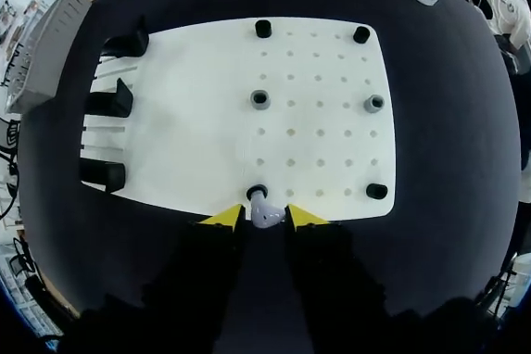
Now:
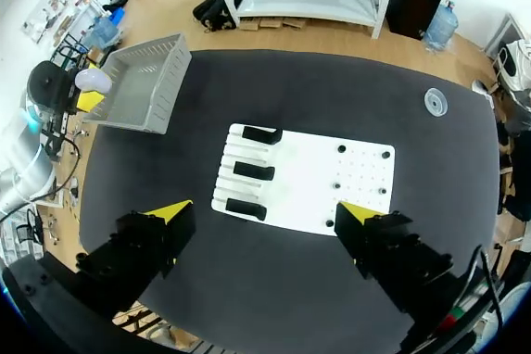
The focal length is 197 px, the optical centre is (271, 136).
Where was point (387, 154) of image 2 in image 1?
[365, 33]
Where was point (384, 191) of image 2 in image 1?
[378, 103]
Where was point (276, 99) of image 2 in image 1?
[164, 1]
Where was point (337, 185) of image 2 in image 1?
[263, 99]
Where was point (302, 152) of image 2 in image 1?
[189, 52]
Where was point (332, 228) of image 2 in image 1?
[267, 203]
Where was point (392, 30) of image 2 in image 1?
out of view
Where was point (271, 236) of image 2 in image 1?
[156, 227]
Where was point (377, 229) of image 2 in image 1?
on the gripper
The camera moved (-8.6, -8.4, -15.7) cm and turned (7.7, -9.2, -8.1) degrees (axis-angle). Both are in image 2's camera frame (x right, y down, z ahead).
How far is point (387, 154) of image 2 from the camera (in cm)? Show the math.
Match in image 1: (365, 33)
Lens distortion: too large to triangulate
Estimated depth ~ 28.5 cm
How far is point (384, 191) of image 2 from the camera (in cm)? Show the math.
Match in image 1: (378, 103)
Lens distortion: too large to triangulate
Estimated depth ~ 26.8 cm
